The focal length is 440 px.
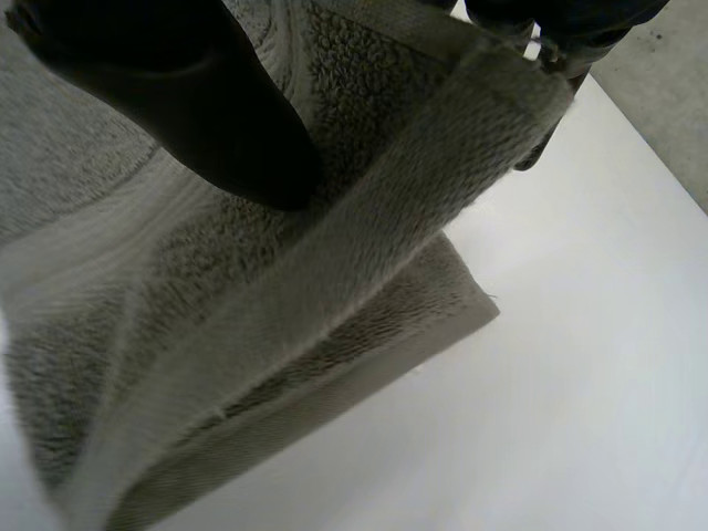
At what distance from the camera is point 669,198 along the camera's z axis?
508 mm

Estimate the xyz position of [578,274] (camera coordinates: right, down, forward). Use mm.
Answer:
(190, 11, 361)

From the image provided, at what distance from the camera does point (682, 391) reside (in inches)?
13.90

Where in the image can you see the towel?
(331, 277)

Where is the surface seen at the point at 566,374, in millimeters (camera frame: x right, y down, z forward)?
(155, 81, 310)

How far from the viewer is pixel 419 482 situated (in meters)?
0.245

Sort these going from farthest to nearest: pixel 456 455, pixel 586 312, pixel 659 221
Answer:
1. pixel 659 221
2. pixel 586 312
3. pixel 456 455

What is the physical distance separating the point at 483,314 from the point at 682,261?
0.966ft

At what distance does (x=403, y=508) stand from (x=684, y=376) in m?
0.282

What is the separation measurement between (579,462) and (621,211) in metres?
0.272

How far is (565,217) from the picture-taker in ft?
1.285

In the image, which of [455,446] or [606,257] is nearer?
[455,446]

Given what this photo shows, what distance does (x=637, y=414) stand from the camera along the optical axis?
0.321m

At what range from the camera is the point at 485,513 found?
25.0 centimetres

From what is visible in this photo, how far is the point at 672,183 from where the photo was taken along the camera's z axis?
1.747 feet

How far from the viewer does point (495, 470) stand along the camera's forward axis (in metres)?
0.261

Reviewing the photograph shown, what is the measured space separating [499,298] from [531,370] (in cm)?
5.4

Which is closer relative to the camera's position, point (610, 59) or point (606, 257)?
point (606, 257)
